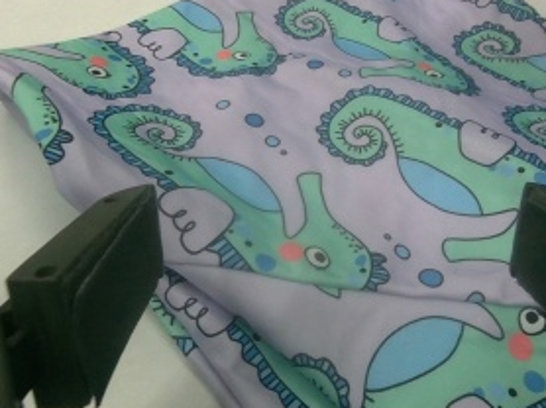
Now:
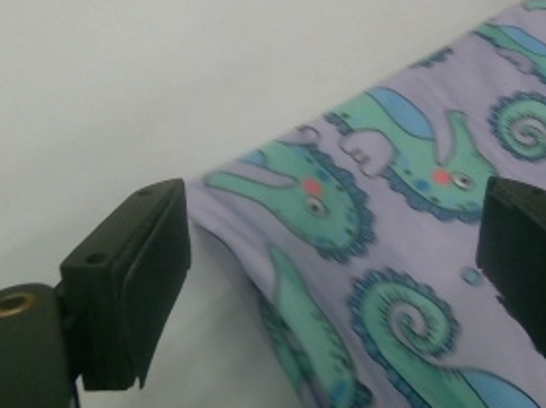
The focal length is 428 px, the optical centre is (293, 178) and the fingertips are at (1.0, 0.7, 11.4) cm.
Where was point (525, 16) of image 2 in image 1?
out of view
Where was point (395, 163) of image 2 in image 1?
[185, 49]
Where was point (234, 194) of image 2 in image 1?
[16, 58]
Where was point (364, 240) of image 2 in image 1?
[139, 92]
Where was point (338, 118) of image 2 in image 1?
[139, 23]
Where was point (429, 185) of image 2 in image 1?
[211, 60]
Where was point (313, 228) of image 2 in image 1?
[87, 81]
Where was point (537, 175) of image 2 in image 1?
[308, 46]
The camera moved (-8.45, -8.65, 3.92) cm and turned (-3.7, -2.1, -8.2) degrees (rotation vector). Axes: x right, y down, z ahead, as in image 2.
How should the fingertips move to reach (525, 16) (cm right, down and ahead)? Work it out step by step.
Same point in image 1: out of view, so can't triangulate
Estimated depth: about 27.2 cm
Right of the camera: about 14.9 cm
Down from the camera: about -10.4 cm
Offset = (right, down, depth) - fingertips = (14.9, -10.4, 27.2) - (1.0, 0.7, 11.4) = (13.9, -11.1, 15.8) cm
Between the fingers? no
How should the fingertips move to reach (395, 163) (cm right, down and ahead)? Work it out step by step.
Same point in image 1: (185, 49)
Lens distortion: small
Corrected for the turn = (185, 49) rotated by (3.7, 2.1, 8.2) degrees = (221, 6)
Disparity in x = 221 - 395 = -174 px
Pixels from centre = 221 - 293 = -72 px
Depth = (focal length * move right - pixels from centre * move ahead) / disparity = (428 * (-8.45) - (-72) * 3.92) / (-174) = (-3616.6 - (-282.24)) / (-174) = -3334.36 / (-174) = 19.2 cm
Right of the camera = (x - centre x) * depth / focal length = (395 - 293) * 19.2 / 428 = 4.6 cm
Down from the camera = (y - centre y) * depth / focal length = (163 - 178) * 19.2 / 428 = -0.7 cm
Offset = (right, down, depth) - fingertips = (4.6, -0.7, 19.2) - (1.0, 0.7, 11.4) = (3.6, -1.4, 7.8) cm
Between the fingers? no
